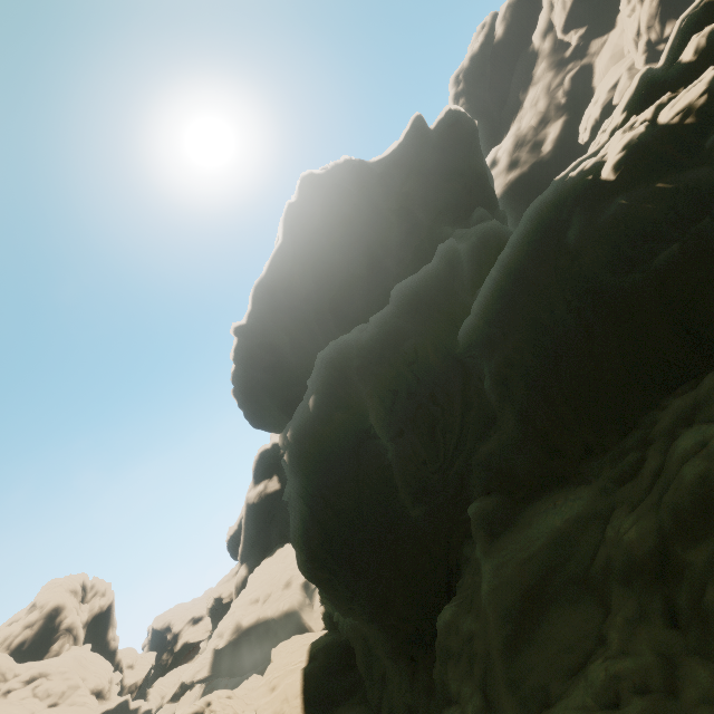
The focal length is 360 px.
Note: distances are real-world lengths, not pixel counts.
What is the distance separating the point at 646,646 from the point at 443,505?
486 inches

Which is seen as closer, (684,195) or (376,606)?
(684,195)

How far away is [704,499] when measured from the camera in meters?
9.53

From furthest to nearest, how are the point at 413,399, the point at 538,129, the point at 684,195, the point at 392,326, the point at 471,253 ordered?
1. the point at 538,129
2. the point at 471,253
3. the point at 392,326
4. the point at 413,399
5. the point at 684,195

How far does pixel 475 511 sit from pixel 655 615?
7.72 meters

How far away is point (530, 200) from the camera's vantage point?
74188mm

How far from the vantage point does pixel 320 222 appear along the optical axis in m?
40.1

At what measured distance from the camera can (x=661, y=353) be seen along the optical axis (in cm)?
1399

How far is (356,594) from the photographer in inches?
833

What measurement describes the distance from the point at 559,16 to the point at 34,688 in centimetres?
15568

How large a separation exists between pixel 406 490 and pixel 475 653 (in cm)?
815

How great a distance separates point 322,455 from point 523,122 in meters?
86.3

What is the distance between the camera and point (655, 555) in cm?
1012

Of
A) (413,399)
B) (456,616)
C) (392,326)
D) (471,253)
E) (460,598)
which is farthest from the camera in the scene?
(471,253)

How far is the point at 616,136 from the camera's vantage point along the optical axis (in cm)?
1569

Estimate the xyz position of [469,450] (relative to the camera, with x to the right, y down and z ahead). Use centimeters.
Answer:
(659, 548, 2098)

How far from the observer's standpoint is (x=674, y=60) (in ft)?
52.6

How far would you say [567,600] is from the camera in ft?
38.4

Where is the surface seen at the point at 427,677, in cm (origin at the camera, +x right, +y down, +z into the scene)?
(402, 1819, 2025)

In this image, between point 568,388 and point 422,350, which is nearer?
point 568,388

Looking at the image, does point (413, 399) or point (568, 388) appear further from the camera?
point (413, 399)

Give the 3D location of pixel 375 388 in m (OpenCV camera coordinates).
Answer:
(1.03, 1.79, 20.05)

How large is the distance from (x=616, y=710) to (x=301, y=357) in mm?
38929
